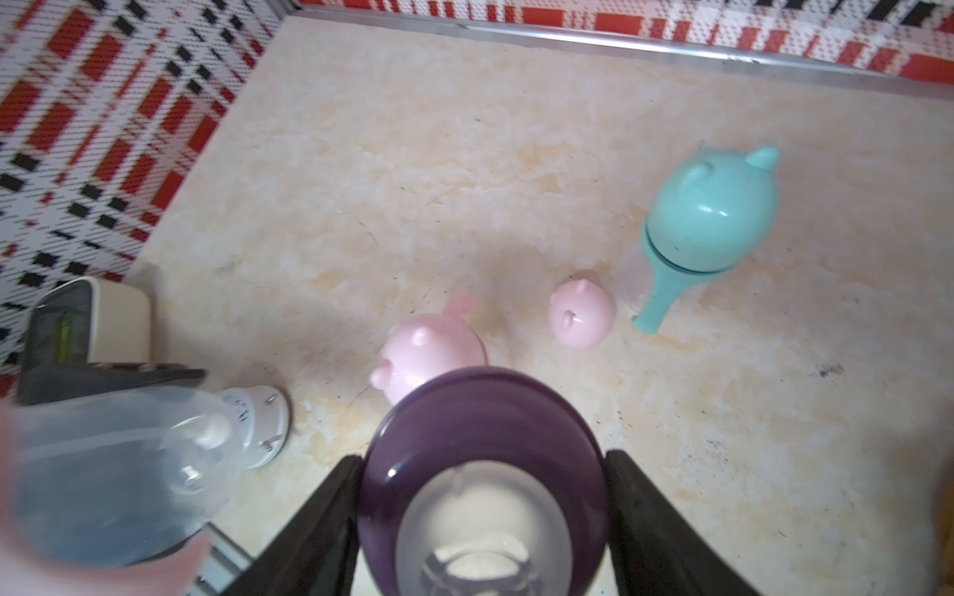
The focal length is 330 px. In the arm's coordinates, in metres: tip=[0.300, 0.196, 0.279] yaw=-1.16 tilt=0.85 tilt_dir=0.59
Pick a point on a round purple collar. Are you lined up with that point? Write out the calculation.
Round purple collar: pixel (486, 408)
Going straight down, the gripper lands at: (482, 483)
Gap right in the image ≈ 0.004 m
Gap up in the image ≈ 0.018 m
Image right, in the arm's axes = (cos(yaw), sin(yaw)) = (cos(-1.16), sin(-1.16)) = (0.399, -0.917)
Image up, in the arm's axes = (-sin(yaw), cos(yaw)) = (0.917, 0.399)
Move = gap right × image right + gap up × image up = 0.004 × (0.399, -0.917) + 0.018 × (0.917, 0.399) = (0.018, 0.004) m
Goal = tip + move = (0.300, 0.196) + (0.018, 0.004) = (0.318, 0.200) m
Length of the move = √(0.018² + 0.004²) = 0.018 m
Lined up (within 0.02 m)? 0.018 < 0.02, so yes
